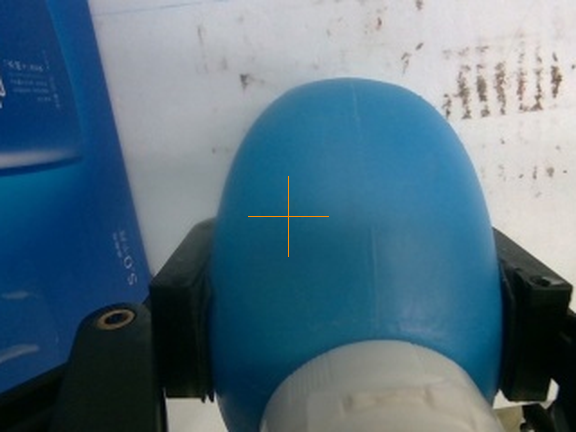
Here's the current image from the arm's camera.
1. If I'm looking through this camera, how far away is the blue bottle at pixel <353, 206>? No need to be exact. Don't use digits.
Seven centimetres
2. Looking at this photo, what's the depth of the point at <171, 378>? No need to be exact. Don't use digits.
Eight centimetres
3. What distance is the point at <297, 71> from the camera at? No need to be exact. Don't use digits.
Twenty-two centimetres
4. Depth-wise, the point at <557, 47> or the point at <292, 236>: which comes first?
The point at <292, 236>
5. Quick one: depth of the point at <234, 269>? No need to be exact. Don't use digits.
Eight centimetres
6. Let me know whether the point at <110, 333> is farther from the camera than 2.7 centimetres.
Yes
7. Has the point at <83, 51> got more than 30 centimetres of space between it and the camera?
No
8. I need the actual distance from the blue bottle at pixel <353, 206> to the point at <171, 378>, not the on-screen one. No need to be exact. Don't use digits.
Five centimetres
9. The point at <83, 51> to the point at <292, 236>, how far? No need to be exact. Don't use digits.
Seventeen centimetres
